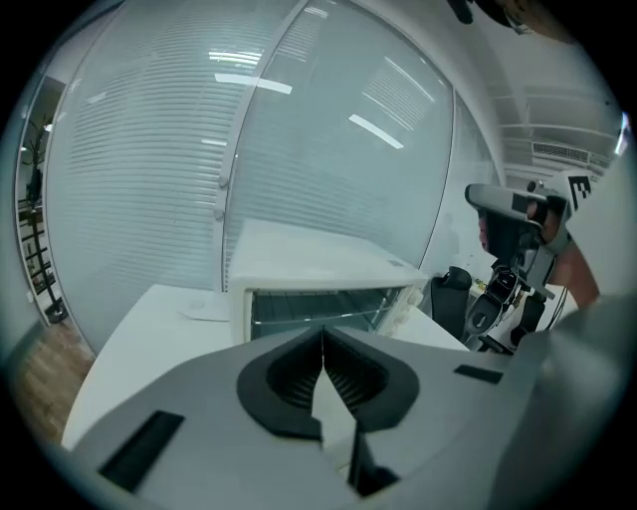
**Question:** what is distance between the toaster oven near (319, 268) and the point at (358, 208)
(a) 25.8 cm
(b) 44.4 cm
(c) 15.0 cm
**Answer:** (b)

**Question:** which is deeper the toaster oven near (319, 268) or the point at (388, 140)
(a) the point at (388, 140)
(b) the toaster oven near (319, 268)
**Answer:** (a)

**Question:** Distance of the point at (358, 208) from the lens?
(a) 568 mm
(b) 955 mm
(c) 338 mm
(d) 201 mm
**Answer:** (a)

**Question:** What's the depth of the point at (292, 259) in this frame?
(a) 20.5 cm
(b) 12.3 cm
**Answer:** (a)

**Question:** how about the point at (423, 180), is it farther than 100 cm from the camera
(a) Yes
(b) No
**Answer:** (b)

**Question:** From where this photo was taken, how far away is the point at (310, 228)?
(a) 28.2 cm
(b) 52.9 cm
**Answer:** (b)

